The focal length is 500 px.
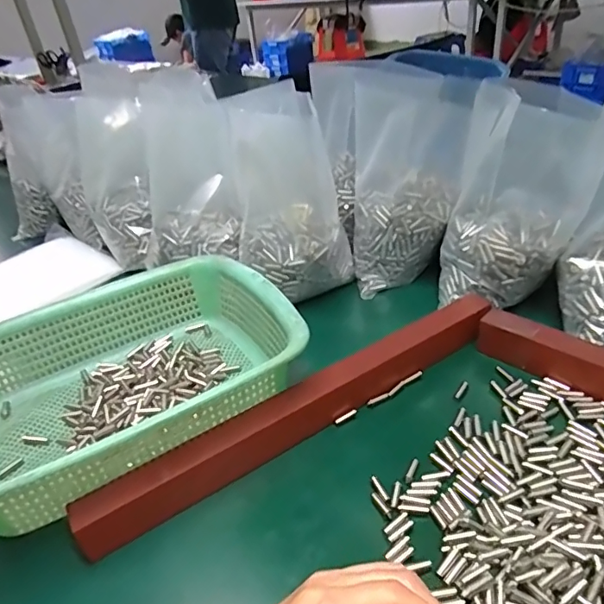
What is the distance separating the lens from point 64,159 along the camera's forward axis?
76.4 centimetres

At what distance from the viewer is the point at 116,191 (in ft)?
2.280

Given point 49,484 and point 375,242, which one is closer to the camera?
point 49,484

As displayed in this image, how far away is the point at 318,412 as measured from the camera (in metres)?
0.415

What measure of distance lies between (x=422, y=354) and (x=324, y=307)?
0.572 ft

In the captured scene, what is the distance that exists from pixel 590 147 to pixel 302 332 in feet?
0.966

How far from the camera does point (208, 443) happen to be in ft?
1.248

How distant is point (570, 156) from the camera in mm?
452

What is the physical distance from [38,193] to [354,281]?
1.755ft

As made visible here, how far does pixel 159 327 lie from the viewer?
545 millimetres

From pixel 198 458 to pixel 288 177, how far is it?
342 millimetres

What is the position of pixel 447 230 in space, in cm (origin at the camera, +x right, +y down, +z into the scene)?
(15.6, -7.7, 53.8)

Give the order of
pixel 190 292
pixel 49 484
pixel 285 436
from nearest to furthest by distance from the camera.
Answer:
1. pixel 49 484
2. pixel 285 436
3. pixel 190 292

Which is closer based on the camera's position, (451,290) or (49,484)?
(49,484)

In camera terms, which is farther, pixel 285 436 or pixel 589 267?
pixel 589 267

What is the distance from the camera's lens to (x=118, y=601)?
339mm

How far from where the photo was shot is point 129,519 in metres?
0.347

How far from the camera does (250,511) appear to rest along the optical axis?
365 millimetres

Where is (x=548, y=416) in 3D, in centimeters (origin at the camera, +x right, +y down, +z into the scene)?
(19.9, 9.3, 40.5)

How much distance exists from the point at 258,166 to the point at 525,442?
1.258 feet

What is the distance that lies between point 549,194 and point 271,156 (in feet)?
0.948

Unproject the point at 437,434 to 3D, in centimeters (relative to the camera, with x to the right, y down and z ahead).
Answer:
(10.9, 10.6, 40.2)

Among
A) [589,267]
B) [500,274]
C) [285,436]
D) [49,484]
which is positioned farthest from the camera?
[500,274]
